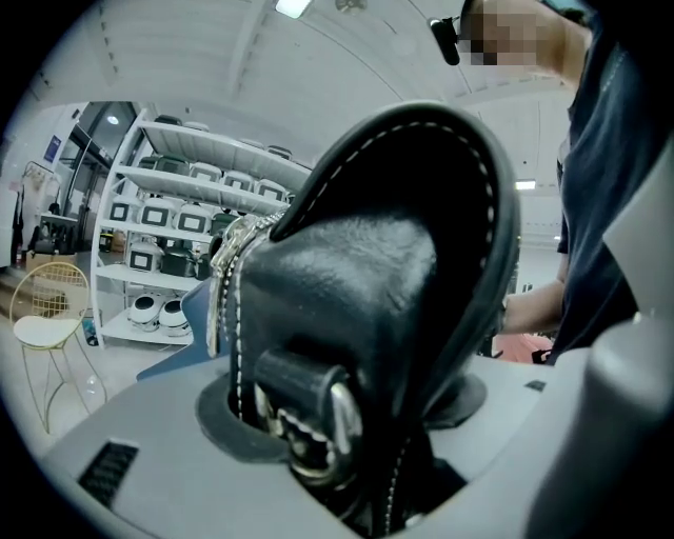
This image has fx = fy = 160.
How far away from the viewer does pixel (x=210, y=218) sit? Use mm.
Approx. 1169mm

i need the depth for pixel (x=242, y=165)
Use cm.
Approx. 137.1cm

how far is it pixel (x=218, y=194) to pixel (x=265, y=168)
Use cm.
Approx. 56.7cm

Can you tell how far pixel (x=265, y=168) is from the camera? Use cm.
Approx. 143.9cm

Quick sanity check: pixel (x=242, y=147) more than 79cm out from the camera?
Yes

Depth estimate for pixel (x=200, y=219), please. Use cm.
Approx. 109.0cm

